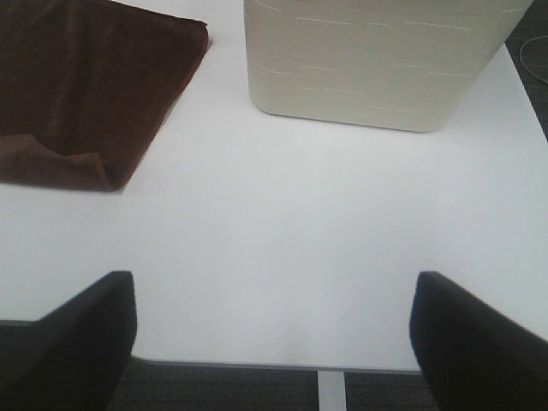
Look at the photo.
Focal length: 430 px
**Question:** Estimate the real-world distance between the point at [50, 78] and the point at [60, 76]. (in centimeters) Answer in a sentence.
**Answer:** Measured in 3D, the distance from the point at [50, 78] to the point at [60, 76] is 1.1 centimetres.

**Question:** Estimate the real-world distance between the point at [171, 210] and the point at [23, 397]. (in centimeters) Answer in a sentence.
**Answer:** Measured in 3D, the distance from the point at [171, 210] to the point at [23, 397] is 33.7 centimetres.

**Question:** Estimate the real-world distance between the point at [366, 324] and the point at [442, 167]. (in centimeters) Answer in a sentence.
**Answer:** Measured in 3D, the distance from the point at [366, 324] to the point at [442, 167] is 19.4 centimetres.

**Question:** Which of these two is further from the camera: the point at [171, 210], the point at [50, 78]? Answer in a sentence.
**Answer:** Of the point at [171, 210] and the point at [50, 78], the one farther from the camera is the point at [50, 78].

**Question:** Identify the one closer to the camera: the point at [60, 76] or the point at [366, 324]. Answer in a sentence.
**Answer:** Of the point at [60, 76] and the point at [366, 324], the one in front from the camera's view is the point at [366, 324].

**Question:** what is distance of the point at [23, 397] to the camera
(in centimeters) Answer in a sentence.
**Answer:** The distance from the camera to the point at [23, 397] is 6.8 centimetres.

